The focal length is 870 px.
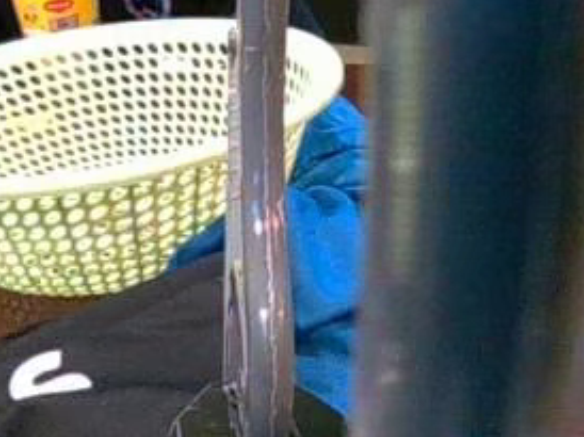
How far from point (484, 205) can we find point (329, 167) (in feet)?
1.514

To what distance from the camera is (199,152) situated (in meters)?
0.418

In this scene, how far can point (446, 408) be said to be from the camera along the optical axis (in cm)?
6.6

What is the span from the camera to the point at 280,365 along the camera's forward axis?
0.082m

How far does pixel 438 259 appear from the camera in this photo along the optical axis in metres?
0.065

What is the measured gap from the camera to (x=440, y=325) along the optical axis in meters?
0.065

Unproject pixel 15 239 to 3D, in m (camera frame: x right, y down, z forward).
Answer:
(-0.144, 0.011, 0.437)

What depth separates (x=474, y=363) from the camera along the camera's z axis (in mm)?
65

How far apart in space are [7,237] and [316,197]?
0.161 metres

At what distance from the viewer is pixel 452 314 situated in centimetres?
6.5

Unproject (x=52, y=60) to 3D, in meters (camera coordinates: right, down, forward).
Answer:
(-0.184, -0.121, 0.656)

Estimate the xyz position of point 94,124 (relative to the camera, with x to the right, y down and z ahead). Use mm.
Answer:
(-153, -72, 662)

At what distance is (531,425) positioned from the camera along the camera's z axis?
0.069 m

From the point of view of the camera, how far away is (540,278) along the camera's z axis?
65mm
